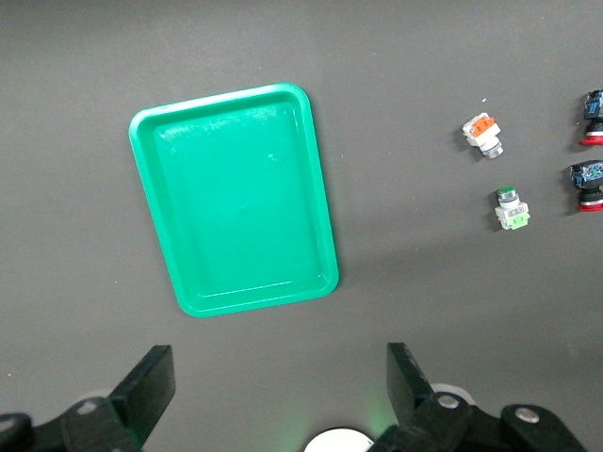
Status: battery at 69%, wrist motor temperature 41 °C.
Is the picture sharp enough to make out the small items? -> Yes, the small items look reasonably clear, though their finest details are hard to read.
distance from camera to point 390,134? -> About 55.8 cm.
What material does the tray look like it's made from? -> It looks like smooth, slightly shiny plastic.
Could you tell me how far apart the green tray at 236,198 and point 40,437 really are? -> About 48.9 cm.
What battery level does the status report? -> The battery is at 69%.
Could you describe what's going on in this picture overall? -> A shallow green tray sits on a plain grey surface, with a few small button- or switch-like parts scattered to its right. Some of those parts are white with orange or green details, and two darker ones with red bases are cut off by the right edge. Black gripper parts reach in from the bottom, with a bright white round shape between them.
